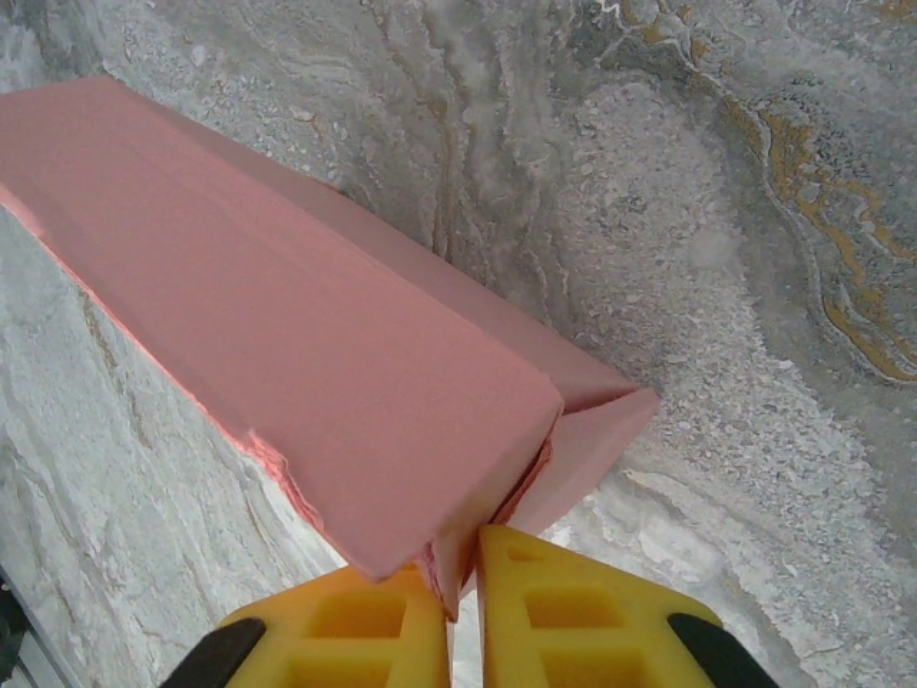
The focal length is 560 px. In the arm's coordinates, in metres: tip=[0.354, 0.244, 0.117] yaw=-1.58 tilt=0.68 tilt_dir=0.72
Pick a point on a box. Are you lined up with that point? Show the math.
Box: at (287, 344)
Where the gripper would land if lowered vertically: (604, 470)
Gap right in the picture ≈ -0.020 m
Gap up in the picture ≈ 0.036 m
Picture right, in the arm's axes = (cos(yaw), sin(yaw)) = (cos(-1.58), sin(-1.58)) = (-0.009, -1.000)
Picture up, in the arm's axes = (-sin(yaw), cos(yaw)) = (1.000, -0.009)
Move = gap right · picture right + gap up · picture up = -0.020 · (-0.009, -1.000) + 0.036 · (1.000, -0.009) = (0.036, 0.020) m
Goal = tip + move = (0.354, 0.244) + (0.036, 0.020) = (0.390, 0.264) m
Length of the move = √(0.036² + 0.020²) = 0.041 m
Lined up (within 0.02 m)? 0.041 ≥ 0.02, so no
